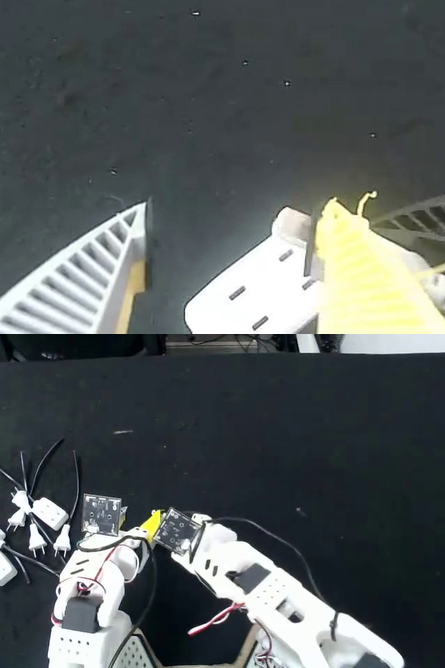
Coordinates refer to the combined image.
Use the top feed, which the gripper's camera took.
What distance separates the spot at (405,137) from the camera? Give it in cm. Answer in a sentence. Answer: The depth of the spot at (405,137) is 24.4 centimeters.
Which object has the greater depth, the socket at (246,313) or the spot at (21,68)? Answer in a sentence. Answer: From the camera's viewpoint, the farther of the socket at (246,313) and the spot at (21,68) is the spot at (21,68).
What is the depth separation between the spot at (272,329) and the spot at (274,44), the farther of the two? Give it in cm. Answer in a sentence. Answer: The camera's distance to the spot at (274,44) is greater than its distance to the spot at (272,329) by 8.9 centimeters.
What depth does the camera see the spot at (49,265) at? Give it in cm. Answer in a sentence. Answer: From the viewpoint of this photo, the spot at (49,265) is 9.8 centimeters away.
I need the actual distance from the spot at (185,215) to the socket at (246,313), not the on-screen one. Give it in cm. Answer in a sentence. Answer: Measured in 3D, the distance from the spot at (185,215) to the socket at (246,313) is 5.2 centimeters.
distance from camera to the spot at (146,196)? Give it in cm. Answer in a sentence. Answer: The photo places the spot at (146,196) at a depth of 22.2 centimeters.
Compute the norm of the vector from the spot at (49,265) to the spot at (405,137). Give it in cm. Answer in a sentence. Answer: The estimated distance from the spot at (405,137) to the spot at (49,265) is 18.7 centimeters.
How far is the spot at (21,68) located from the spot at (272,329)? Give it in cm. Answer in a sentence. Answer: A straight line from the spot at (21,68) to the spot at (272,329) would be 16.5 centimeters long.
